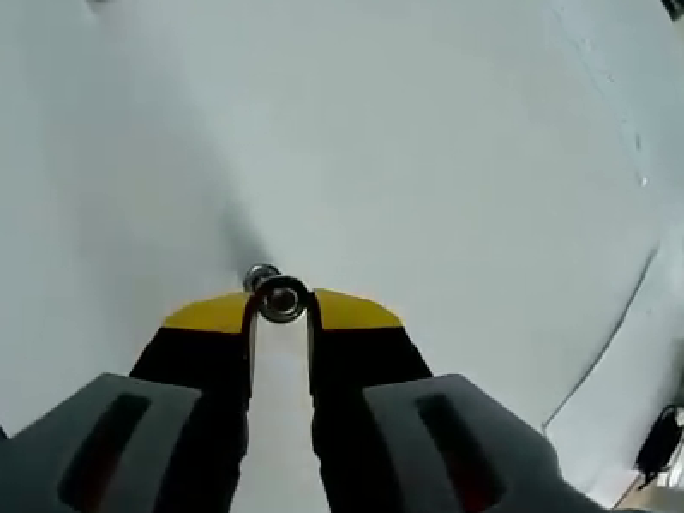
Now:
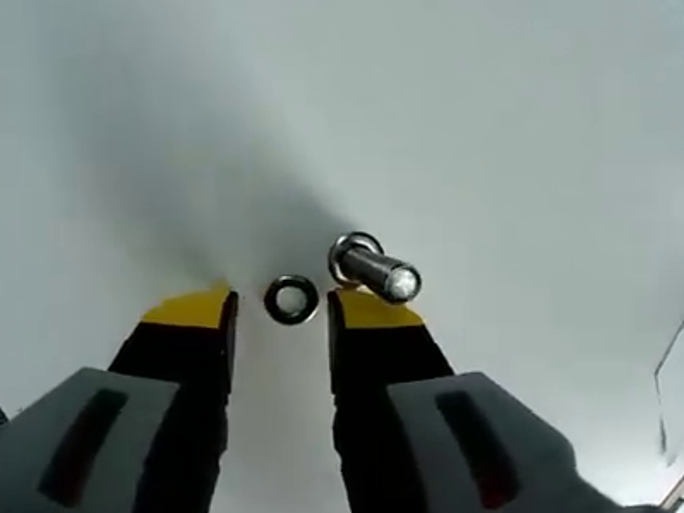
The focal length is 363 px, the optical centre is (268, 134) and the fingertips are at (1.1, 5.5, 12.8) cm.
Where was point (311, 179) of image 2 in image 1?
[253, 219]
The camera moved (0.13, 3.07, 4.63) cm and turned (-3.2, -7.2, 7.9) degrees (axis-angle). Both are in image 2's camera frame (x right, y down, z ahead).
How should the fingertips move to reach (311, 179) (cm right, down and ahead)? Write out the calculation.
Same point in image 1: (253, 219)
Lens distortion: too large to triangulate
Depth by eye ≈ 13.3 cm
Right of the camera = (x − centre x) × depth / focal length = (311 − 268) × 13.3 / 363 = 1.6 cm
Down from the camera = (y − centre y) × depth / focal length = (179 − 134) × 13.3 / 363 = 1.6 cm
From the fingertips = (right, down, depth) − fingertips = (1.6, 1.6, 13.3) − (1.1, 5.5, 12.8) = (0.5, -3.9, 0.5) cm
Would closing now pinch that exact spot? no
